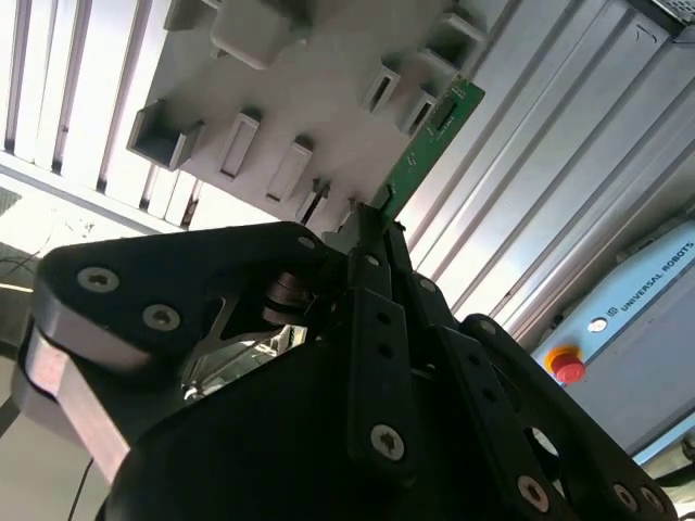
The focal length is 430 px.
Q1. Can you tell me which is farther away, the surface at (17, 137) or the surface at (563, 314)? Answer in a sentence.
A1. Given the surface at (17, 137) and the surface at (563, 314), the farther one from the lens is the surface at (563, 314).

Q2. Identify the one closer to the camera: the surface at (375, 263) or the surface at (113, 192). Answer in a sentence.
A2. The nearer to the camera, of the surface at (375, 263) and the surface at (113, 192), is the surface at (375, 263).

Q3. Not the pixel distance, the real one: how far is the surface at (168, 26) from the surface at (317, 141)? I need it in cm. A rough figure will do. Answer in a sentence.
A3. distance from the surface at (168, 26) to the surface at (317, 141) is roughly 13cm

Q4. Could you estimate how far the surface at (680, 210) is from the camera? I need it in cm. A rough figure will do. Answer in a sentence.
A4. The surface at (680, 210) has a depth from the camera of 38cm.

Q5. How much distance separates the camera from the surface at (317, 141)? I need it in cm. A rough figure will do. Answer in a sentence.
A5. From the lens, the surface at (317, 141) is about 35cm away.

Q6. What's the distance from my viewpoint to the surface at (168, 26)? I need it in cm. A rough figure will do. Answer in a sentence.
A6. Along the camera's viewing axis, the surface at (168, 26) is 28cm out.

